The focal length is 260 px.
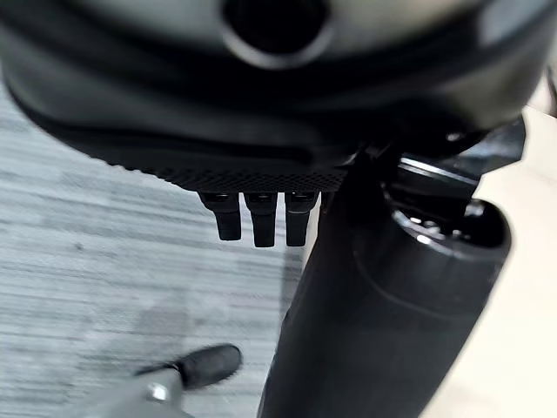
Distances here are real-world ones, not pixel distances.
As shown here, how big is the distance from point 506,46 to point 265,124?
0.135ft

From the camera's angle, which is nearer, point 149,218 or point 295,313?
point 295,313

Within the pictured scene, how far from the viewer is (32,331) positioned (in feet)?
1.70

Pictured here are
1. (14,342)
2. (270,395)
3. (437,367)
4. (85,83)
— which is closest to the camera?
(85,83)

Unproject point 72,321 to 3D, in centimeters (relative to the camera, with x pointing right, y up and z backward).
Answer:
(-44.8, -21.0, -54.0)

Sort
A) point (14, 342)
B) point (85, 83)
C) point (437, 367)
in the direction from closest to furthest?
point (85, 83) → point (437, 367) → point (14, 342)

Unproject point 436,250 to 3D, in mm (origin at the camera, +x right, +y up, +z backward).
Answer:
(29, -6, -53)

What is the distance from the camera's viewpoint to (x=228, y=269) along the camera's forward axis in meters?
0.64

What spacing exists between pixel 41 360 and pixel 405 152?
2.444 feet

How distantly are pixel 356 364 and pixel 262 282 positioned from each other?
0.60 meters

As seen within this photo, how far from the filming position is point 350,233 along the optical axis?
64 mm

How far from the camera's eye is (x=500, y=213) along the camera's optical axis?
0.06 m

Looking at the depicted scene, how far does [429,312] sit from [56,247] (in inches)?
29.32

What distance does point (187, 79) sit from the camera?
0.04m

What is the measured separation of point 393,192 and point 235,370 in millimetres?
540

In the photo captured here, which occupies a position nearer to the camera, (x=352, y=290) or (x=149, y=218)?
(x=352, y=290)

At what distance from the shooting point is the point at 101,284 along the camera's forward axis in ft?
1.86

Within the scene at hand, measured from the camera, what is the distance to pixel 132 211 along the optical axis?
2.088 feet

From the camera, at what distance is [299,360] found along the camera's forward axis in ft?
0.26

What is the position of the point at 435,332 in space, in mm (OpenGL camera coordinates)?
(33, -26, -61)

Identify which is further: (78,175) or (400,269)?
(78,175)

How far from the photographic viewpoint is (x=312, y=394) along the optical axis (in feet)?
0.26

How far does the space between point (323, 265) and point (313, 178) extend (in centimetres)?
2.7
